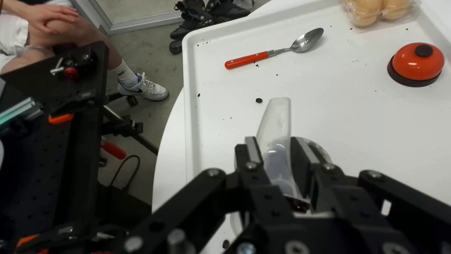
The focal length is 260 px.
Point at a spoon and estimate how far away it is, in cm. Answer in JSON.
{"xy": [272, 53], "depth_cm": 49.9}
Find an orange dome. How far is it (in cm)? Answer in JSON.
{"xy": [417, 63], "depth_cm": 38.5}
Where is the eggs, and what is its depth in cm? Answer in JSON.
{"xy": [366, 12], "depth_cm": 45.8}
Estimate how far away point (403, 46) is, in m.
0.406
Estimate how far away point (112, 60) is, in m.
1.199
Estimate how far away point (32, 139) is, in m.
0.415
